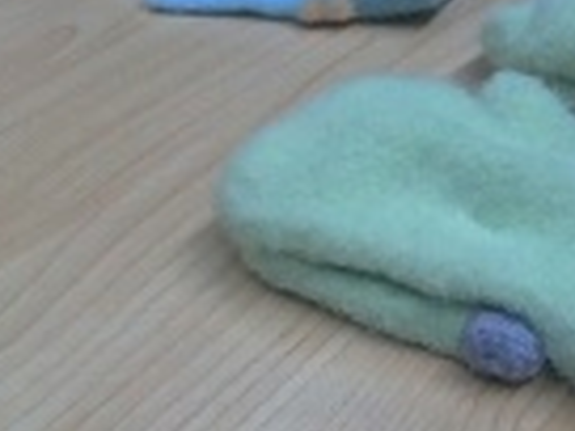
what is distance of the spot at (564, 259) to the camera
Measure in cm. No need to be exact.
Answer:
18 cm
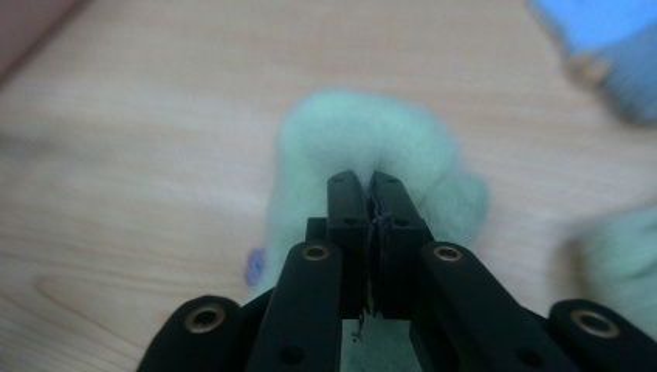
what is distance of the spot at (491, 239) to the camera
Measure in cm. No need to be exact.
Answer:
12 cm
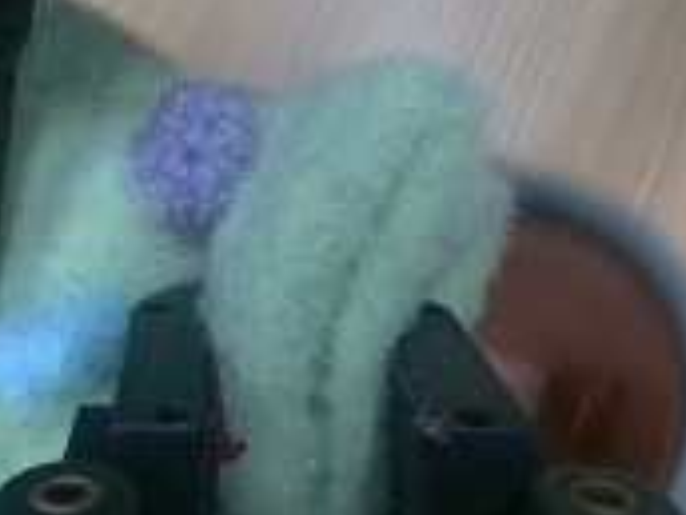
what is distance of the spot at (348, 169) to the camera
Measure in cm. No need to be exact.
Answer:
9 cm
